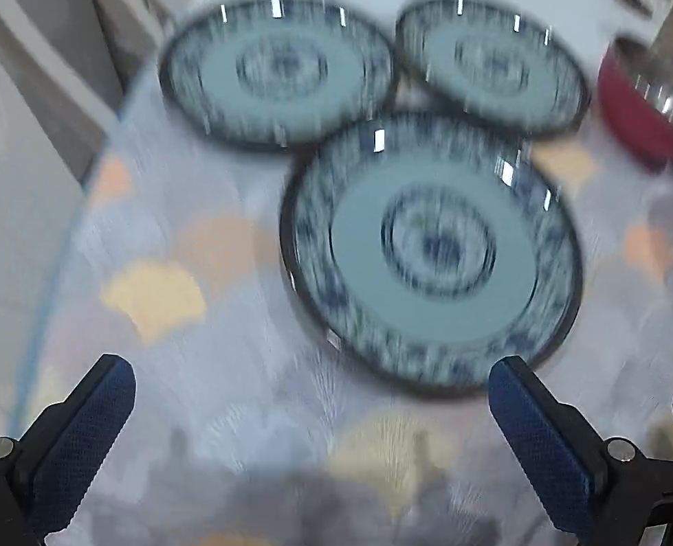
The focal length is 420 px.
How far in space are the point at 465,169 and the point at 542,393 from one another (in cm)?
19.4

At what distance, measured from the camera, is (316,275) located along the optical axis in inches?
8.29

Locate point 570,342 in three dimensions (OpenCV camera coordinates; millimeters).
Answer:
(138, 43, 220)

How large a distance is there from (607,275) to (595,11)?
45.0 centimetres

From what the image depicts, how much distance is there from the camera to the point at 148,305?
20.5cm

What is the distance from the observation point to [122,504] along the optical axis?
0.538 feet

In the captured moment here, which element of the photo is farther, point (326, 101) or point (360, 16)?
point (360, 16)

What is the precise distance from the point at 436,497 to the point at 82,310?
20.7 centimetres

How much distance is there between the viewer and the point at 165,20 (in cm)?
43.6

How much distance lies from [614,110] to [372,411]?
0.962ft

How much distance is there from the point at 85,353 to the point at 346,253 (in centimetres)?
15.1

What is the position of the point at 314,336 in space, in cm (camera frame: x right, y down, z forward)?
(-1.1, 3.2, 20.9)

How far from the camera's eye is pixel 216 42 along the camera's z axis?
284 mm

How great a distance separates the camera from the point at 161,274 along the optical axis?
0.699 feet

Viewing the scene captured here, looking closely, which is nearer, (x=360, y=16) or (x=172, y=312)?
(x=172, y=312)

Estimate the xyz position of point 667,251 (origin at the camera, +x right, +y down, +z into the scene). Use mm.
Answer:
(260, -10, 255)

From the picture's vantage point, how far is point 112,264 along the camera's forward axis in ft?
0.693

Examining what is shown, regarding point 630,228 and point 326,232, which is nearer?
point 326,232

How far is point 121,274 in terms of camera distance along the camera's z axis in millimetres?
210

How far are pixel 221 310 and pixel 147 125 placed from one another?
5.58 inches

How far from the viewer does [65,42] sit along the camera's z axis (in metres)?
0.823
